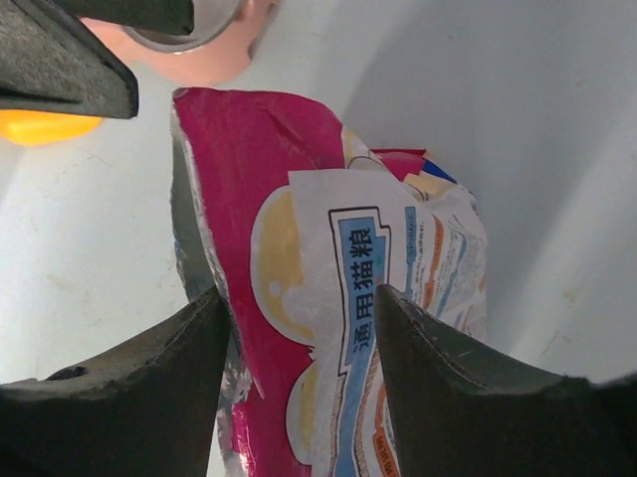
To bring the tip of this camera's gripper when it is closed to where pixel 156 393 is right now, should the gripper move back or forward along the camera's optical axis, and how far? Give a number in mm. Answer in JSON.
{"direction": "back", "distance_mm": 74}

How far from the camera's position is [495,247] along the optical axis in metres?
0.401

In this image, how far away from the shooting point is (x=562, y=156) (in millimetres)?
387

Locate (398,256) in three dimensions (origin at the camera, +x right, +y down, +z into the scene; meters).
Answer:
(0.034, 0.008, 0.183)

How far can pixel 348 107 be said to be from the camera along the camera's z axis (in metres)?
0.406

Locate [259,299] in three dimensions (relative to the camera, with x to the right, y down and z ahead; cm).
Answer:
(-1.9, 2.0, 13.6)

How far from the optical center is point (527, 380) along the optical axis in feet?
0.223

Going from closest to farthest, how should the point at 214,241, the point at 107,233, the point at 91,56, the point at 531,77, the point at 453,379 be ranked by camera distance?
the point at 453,379 → the point at 91,56 → the point at 214,241 → the point at 531,77 → the point at 107,233

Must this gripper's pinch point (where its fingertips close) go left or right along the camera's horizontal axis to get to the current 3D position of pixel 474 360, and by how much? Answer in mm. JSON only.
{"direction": "right", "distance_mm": 36}

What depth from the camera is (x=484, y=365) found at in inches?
3.08

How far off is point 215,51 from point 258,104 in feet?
0.885

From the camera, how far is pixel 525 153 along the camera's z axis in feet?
1.283

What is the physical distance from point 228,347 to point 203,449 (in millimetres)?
35

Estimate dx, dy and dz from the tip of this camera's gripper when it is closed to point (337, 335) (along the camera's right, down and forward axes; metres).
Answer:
(0.013, 0.017, 0.006)

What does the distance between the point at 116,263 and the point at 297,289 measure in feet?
1.219

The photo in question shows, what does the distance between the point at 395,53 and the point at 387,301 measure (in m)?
0.335

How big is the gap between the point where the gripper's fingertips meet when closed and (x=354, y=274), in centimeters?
2.4

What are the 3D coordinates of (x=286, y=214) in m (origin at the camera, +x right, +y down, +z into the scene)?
(-0.011, -0.008, 0.145)

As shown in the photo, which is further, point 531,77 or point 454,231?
point 531,77

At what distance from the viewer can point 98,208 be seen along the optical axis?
448 millimetres

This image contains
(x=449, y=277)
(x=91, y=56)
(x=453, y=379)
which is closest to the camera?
(x=453, y=379)

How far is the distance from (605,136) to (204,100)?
381 millimetres

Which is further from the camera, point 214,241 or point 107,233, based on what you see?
point 107,233

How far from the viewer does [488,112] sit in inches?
15.43

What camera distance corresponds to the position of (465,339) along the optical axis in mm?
93

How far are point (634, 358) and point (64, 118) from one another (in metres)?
0.592

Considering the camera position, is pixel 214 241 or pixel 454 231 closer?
pixel 214 241
